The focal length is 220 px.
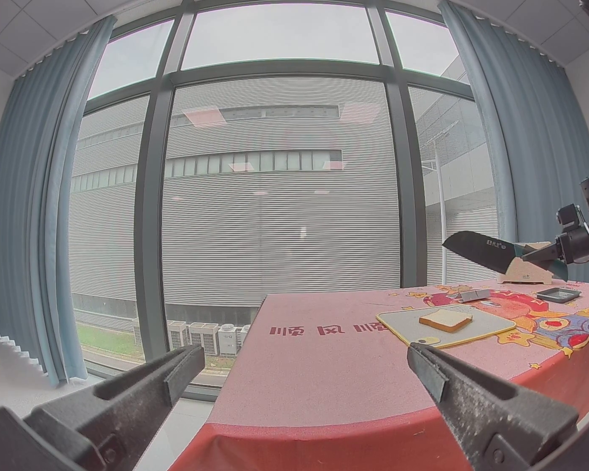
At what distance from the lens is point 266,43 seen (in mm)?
1231

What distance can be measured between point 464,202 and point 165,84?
6.744 feet

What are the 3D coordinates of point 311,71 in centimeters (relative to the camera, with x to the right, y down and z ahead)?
(10.4, -102.6, 118.7)

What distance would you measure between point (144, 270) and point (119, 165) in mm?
736

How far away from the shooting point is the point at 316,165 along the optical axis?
1.22 metres

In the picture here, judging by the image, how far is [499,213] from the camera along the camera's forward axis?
39.94 inches

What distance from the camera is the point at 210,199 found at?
121.7 centimetres

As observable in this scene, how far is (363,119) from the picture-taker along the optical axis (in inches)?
48.39

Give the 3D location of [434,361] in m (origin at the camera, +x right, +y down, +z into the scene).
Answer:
(0.059, 0.053, 0.075)

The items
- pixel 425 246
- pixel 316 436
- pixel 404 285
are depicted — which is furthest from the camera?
pixel 404 285

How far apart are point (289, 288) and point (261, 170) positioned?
68.3 cm

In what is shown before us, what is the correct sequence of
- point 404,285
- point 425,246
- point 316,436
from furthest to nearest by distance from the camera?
point 404,285 > point 425,246 > point 316,436

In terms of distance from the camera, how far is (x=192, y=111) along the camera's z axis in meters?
1.23

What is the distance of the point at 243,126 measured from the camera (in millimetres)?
1226

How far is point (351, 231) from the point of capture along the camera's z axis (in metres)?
1.21

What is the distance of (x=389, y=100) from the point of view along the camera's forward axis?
121.4cm

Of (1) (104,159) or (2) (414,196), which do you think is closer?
(2) (414,196)

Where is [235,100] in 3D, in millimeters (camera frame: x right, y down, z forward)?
(-372, -840, 1230)

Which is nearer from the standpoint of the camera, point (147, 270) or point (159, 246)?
point (147, 270)

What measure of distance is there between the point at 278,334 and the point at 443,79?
1877 mm

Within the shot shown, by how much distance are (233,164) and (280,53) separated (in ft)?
2.77

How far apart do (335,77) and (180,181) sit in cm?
117.0
